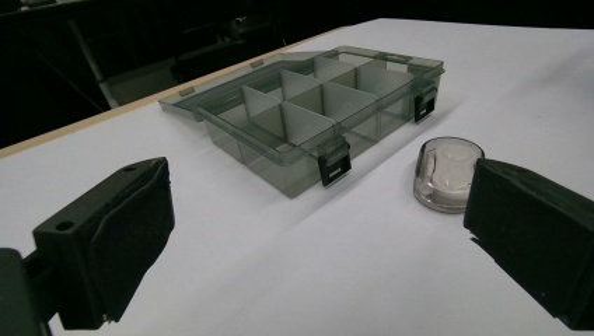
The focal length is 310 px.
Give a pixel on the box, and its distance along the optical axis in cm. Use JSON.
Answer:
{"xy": [315, 116], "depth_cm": 22.7}

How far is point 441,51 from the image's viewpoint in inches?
16.87

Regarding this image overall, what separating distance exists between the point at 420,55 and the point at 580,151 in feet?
0.839

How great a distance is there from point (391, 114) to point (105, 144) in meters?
0.298

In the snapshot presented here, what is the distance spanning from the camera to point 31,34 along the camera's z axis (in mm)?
1355

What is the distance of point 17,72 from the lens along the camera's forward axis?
131.4 cm

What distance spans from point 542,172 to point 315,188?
15.6 centimetres

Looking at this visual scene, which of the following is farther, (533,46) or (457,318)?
(533,46)

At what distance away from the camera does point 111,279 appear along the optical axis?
0.063m

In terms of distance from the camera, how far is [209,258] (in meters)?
0.184

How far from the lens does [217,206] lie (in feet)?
0.729

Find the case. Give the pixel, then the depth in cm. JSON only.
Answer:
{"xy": [449, 172], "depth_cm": 19.3}

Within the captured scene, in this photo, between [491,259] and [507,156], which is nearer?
[491,259]

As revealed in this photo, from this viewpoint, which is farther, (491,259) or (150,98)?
(150,98)

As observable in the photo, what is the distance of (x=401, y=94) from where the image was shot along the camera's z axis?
0.250m

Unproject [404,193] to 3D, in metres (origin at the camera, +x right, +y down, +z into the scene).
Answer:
(0.073, 0.018, 0.207)

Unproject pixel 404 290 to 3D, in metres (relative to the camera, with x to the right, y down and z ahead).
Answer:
(0.054, 0.061, 0.152)

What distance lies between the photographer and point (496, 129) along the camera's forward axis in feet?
0.837

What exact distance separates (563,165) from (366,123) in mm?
138
